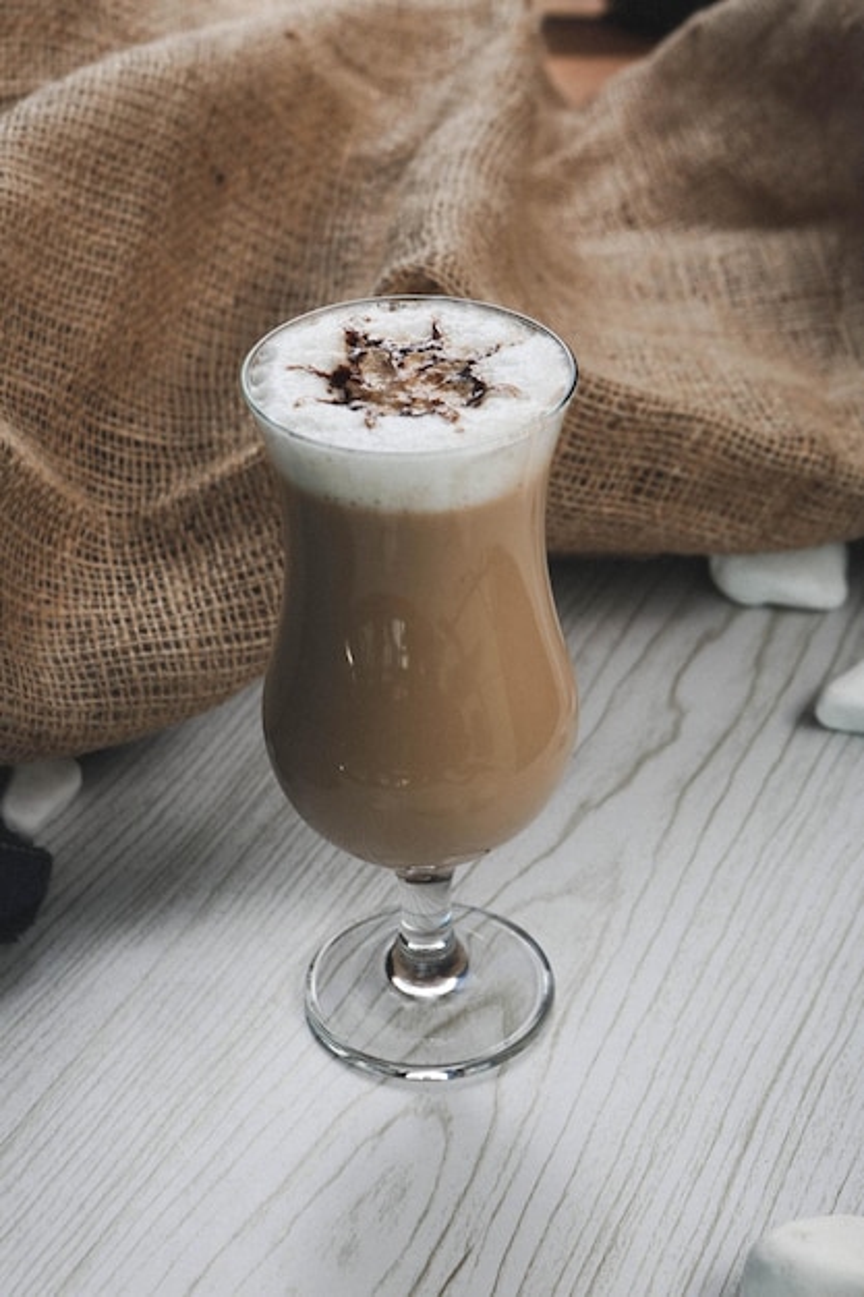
How big is the glass at pixel (417,676) along its longest side, in mm?
=> about 185 millimetres
Does the glass at pixel (417,676) fit in 40 millimetres of space side to side? Write 1 for yes and 0 for no.
=> 0
Please tell me the depth of the glass base at pixel (436,1018) as seen from the camera. Measure in mm.
=> about 696 millimetres
